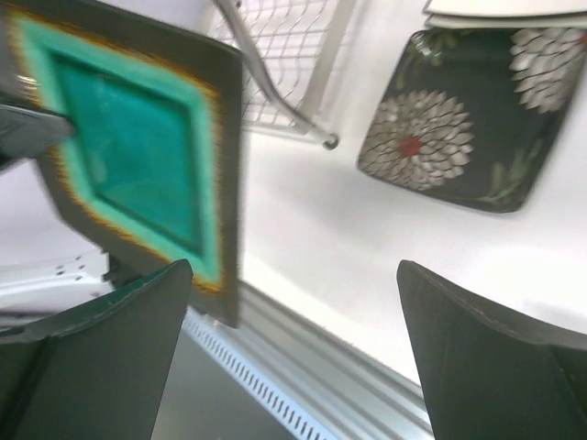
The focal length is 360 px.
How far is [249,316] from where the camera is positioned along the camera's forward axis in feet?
1.860

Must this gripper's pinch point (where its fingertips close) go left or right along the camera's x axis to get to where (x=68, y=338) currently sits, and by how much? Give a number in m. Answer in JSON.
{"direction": "left", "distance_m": 0.044}

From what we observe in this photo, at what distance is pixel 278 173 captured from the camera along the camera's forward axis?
1.944ft

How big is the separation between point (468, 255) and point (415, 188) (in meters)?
0.092

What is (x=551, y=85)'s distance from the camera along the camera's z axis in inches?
13.59

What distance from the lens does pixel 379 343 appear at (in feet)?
1.409

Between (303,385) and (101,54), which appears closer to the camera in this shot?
(101,54)

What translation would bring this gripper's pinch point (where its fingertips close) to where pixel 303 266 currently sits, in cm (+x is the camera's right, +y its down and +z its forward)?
(1.4, 4.3, 37.5)

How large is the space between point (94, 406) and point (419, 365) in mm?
99

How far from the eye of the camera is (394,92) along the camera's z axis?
1.472 ft

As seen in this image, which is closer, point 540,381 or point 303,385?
point 540,381

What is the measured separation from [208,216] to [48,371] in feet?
0.563

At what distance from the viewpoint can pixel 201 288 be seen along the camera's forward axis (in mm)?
287

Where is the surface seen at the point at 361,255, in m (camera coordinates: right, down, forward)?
(0.087, 0.040, 0.466)

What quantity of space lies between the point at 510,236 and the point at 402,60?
24.8 cm

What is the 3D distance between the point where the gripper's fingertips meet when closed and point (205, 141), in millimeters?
96

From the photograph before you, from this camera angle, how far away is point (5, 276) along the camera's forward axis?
0.516 metres

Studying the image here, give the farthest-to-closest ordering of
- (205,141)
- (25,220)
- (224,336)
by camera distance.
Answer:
(25,220), (224,336), (205,141)

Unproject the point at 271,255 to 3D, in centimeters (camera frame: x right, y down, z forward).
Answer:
(-3.6, 4.8, 56.6)

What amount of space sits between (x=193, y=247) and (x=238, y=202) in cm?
7.3

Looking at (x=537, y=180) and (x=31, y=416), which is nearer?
(x=31, y=416)

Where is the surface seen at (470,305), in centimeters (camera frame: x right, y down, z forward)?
(4.6, 2.1, 9.3)

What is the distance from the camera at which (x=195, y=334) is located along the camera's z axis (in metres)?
0.640

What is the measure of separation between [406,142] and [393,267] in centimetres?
15.3

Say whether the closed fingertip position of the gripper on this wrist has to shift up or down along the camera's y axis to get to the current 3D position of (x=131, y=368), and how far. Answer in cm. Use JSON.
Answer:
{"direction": "down", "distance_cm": 2.2}

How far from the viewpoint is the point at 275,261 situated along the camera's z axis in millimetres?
559

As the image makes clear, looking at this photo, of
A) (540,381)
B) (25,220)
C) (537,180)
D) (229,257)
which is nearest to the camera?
(540,381)
